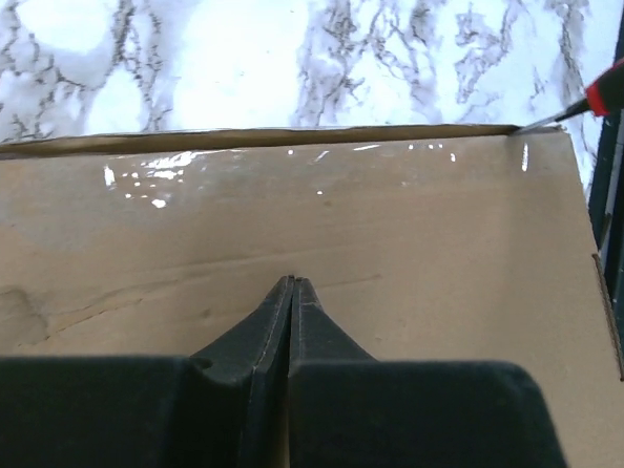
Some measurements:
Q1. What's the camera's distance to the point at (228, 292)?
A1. Around 14.6 cm.

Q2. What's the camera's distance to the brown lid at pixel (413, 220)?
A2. Around 16.9 cm.

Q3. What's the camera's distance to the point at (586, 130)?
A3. Around 29.2 cm.

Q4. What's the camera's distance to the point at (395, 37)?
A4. Around 25.7 cm.

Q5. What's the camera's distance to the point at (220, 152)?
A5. Around 15.0 cm.

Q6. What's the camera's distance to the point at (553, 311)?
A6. Around 18.2 cm.

